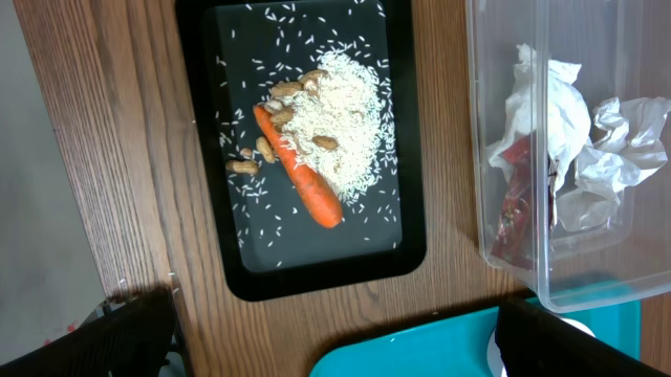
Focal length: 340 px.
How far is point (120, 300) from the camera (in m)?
0.319
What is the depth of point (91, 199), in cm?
29.9
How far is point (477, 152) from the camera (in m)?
0.349
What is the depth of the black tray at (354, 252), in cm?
32.1
